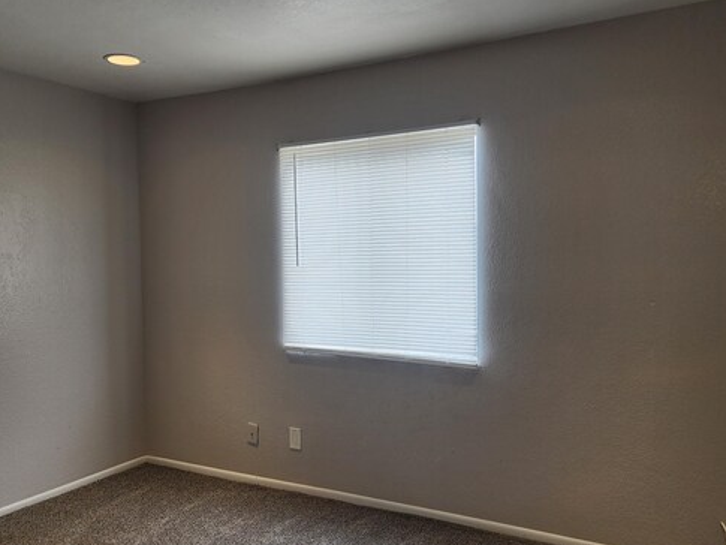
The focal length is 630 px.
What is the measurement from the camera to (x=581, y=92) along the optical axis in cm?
280

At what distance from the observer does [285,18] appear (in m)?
2.68

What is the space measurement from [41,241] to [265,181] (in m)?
1.29

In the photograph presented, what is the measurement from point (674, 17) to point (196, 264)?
2.82 m

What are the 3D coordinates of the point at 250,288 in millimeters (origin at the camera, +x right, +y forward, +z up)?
(-661, 3711, -93)

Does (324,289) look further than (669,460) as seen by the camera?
Yes

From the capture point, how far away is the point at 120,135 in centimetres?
399

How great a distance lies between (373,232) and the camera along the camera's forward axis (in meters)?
3.31

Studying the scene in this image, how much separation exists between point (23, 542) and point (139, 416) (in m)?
1.22

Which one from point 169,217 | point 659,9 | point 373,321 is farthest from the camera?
point 169,217

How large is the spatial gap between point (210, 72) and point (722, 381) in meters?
2.88

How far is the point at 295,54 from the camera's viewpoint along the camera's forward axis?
3.15 meters

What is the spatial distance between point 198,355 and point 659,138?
2.81 meters

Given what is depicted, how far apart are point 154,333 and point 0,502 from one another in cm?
127

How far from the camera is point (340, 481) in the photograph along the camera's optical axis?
3477 millimetres

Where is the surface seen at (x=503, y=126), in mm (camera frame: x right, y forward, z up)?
(658, 2973, 682)

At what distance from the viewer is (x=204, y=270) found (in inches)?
152

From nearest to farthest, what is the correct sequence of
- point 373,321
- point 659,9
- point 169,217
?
point 659,9, point 373,321, point 169,217

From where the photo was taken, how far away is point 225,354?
3818 mm

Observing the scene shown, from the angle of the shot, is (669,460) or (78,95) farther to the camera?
(78,95)

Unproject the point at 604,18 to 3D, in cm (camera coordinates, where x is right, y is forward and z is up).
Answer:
(103, 272, 108)

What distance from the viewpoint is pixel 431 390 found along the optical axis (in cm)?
319
